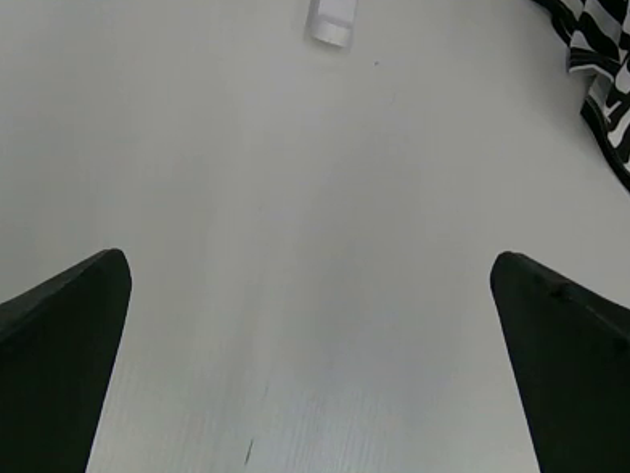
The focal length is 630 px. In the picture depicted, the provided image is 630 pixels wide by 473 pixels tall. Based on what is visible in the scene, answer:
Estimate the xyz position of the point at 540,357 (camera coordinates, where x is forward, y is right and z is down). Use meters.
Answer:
(0.123, 0.044, 0.024)

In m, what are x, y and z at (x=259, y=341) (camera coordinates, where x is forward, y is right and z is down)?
(0.423, -0.037, 0.069)

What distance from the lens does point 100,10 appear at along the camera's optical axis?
457 mm

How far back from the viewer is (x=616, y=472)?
0.306ft

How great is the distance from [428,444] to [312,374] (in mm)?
91

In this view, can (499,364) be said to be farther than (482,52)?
No

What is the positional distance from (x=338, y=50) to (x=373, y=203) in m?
0.128

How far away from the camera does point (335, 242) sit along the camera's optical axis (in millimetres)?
449

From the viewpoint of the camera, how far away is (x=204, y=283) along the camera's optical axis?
425mm

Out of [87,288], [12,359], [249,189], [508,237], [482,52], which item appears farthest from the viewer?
[482,52]

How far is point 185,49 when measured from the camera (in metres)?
0.463

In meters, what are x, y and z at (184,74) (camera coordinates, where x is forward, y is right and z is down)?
(0.458, -0.097, -0.120)

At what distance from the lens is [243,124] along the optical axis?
457 millimetres

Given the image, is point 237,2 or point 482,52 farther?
point 482,52

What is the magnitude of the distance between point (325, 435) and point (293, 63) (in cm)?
27.0

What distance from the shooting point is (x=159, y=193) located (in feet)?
1.422

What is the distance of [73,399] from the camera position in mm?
119

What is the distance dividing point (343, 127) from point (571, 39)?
0.733 ft

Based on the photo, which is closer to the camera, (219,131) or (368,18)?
(219,131)

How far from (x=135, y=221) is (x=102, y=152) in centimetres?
5.5

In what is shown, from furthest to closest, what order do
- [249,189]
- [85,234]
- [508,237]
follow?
[508,237], [249,189], [85,234]

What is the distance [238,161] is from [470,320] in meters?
0.202

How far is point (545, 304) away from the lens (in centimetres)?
12.0
